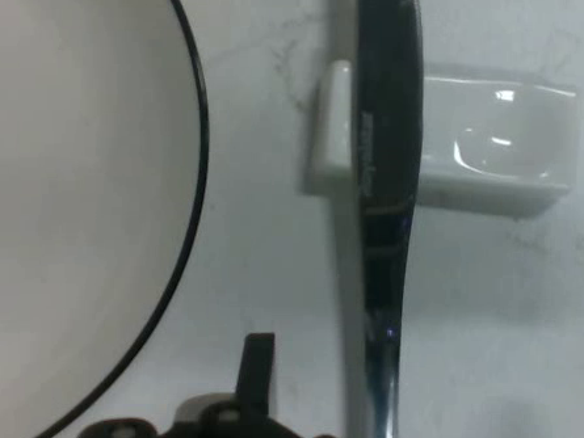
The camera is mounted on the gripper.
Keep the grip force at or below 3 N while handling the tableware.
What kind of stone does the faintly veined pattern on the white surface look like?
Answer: Marble
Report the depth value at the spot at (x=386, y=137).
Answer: The camera is 8.3 in from the spot at (x=386, y=137).
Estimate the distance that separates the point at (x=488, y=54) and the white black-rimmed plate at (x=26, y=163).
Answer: Straight line: 5.3 in.
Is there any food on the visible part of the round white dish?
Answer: No, the visible part of the dish is empty.
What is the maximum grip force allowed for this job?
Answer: 3 N
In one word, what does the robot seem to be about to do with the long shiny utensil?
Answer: Grasping
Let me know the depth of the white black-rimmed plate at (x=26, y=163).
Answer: I'd say 8.8 in.
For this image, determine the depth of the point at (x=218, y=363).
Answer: 8.7 in or so.
